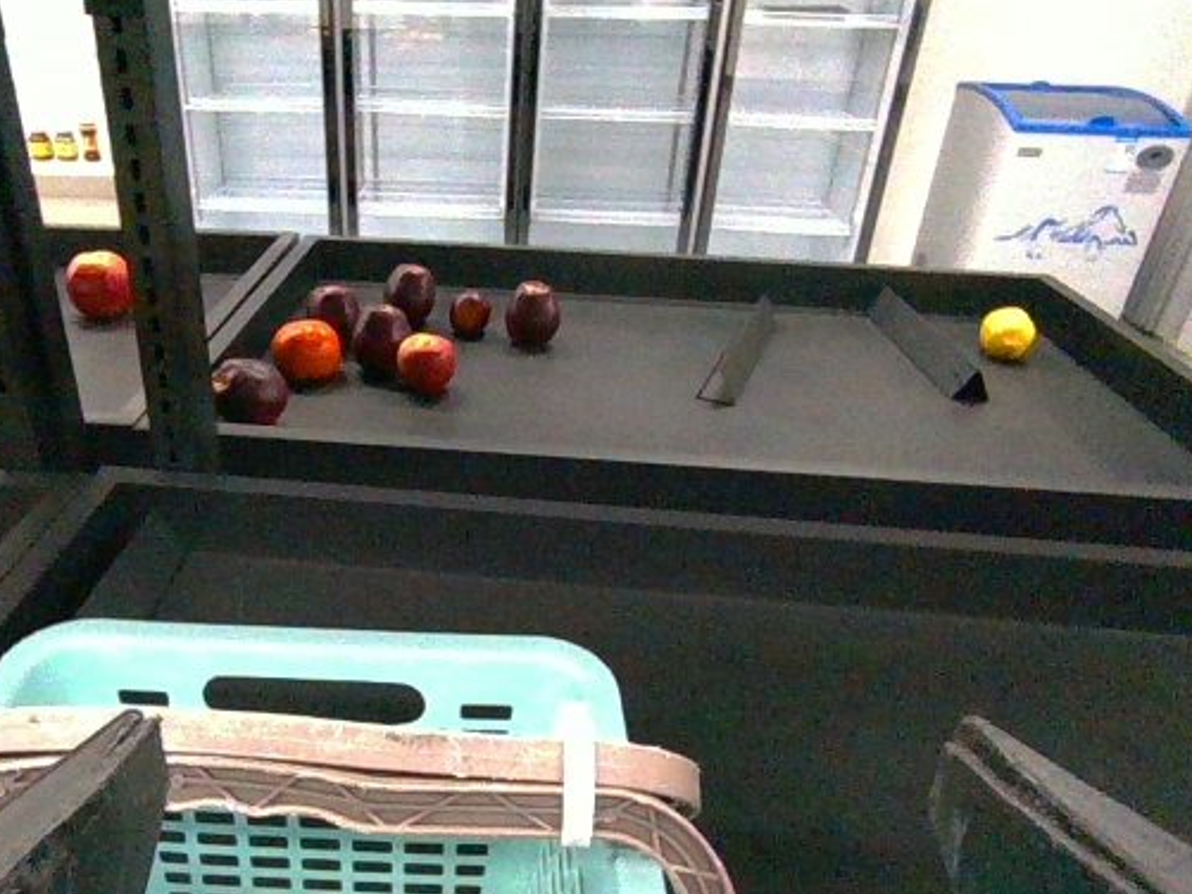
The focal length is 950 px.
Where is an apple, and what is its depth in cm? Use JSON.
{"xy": [429, 357], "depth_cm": 116.6}
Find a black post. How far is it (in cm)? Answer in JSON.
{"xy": [129, 101], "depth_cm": 67.6}
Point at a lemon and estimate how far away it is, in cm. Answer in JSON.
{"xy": [1007, 334], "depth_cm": 133.2}
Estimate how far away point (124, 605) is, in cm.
75.8
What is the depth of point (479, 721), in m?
0.463
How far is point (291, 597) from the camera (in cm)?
81.2
